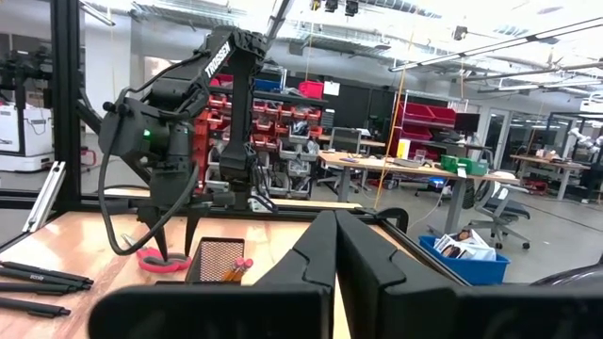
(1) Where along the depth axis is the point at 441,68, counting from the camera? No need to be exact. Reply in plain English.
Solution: The camera sees the point at 441,68 at a depth of 5.1 m.
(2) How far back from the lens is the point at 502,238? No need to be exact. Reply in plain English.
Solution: In this image, the depth of the point at 502,238 is roughly 3.2 m.
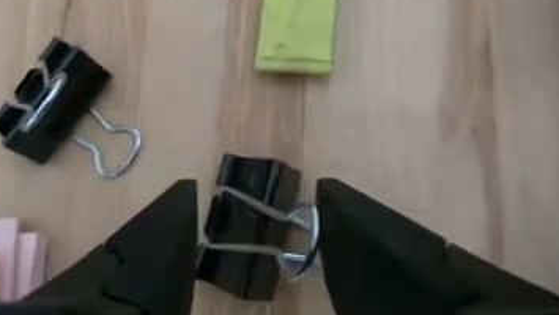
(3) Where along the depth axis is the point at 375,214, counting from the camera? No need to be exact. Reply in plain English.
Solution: The camera sees the point at 375,214 at a depth of 0.1 m.
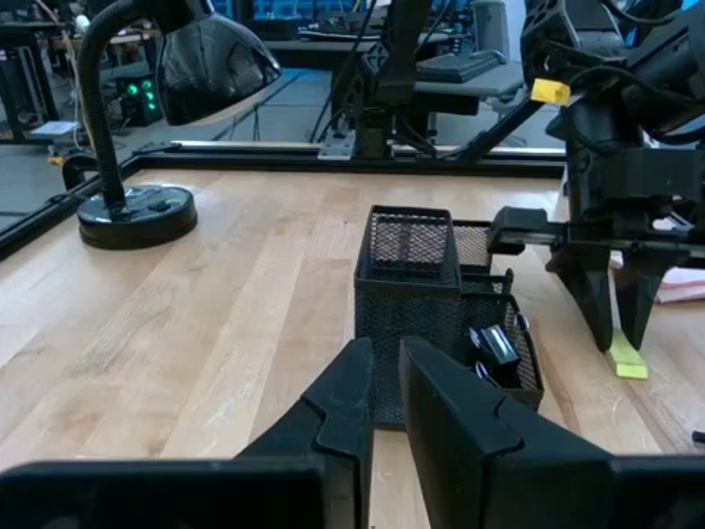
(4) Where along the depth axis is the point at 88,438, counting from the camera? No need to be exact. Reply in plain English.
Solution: The camera sees the point at 88,438 at a depth of 0.3 m.
